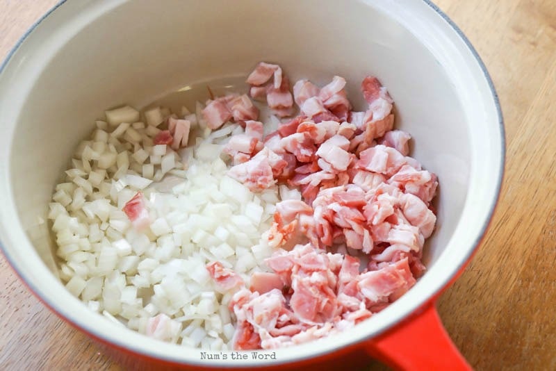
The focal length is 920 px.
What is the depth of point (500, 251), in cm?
50.0
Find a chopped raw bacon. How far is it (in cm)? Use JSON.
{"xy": [329, 211], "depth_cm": 49.5}
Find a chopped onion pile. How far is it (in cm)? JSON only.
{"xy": [172, 235], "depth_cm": 51.1}
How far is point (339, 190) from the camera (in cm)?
50.7
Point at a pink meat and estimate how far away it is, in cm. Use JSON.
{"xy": [386, 282], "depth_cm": 46.0}
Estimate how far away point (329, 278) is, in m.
0.47
